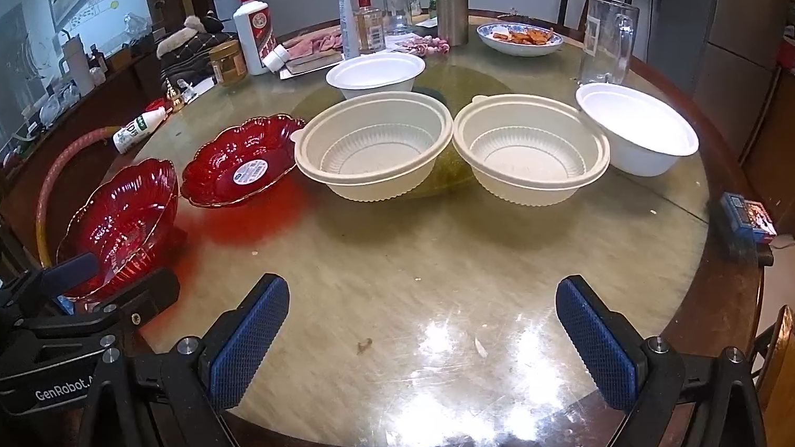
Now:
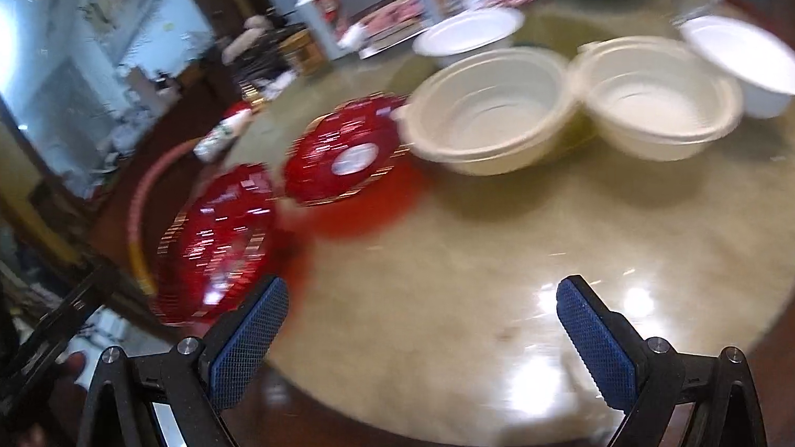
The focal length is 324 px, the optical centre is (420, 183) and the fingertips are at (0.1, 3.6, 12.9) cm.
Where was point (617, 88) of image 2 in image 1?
[500, 138]
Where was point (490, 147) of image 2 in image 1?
[360, 175]
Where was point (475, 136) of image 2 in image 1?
[356, 165]
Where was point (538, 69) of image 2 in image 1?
[430, 113]
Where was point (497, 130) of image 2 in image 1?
[377, 162]
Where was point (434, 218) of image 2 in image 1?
[312, 234]
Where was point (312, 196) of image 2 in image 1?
[206, 200]
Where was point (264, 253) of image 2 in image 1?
[158, 247]
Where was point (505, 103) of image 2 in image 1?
[394, 141]
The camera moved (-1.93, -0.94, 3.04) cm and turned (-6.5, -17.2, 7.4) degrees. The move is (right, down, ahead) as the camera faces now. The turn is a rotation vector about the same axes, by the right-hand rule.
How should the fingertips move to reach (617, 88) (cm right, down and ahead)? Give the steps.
In image 1: (500, 138)
Lens distortion: too large to triangulate
Depth ~ 26.2 cm
Right of the camera ~ 19.1 cm
Down from the camera ~ -9.2 cm
From the fingertips = (right, down, depth) - fingertips = (19.1, -9.2, 26.2) - (0.1, 3.6, 12.9) = (19.0, -12.8, 13.3) cm
Would closing now pinch that exact spot? no
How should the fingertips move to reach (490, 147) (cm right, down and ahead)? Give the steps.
In image 1: (360, 175)
Lens distortion: too large to triangulate
Depth ~ 21.1 cm
Right of the camera ~ 4.7 cm
Down from the camera ~ -2.4 cm
From the fingertips = (right, down, depth) - fingertips = (4.7, -2.4, 21.1) - (0.1, 3.6, 12.9) = (4.6, -6.0, 8.2) cm
Would closing now pinch that exact spot? no
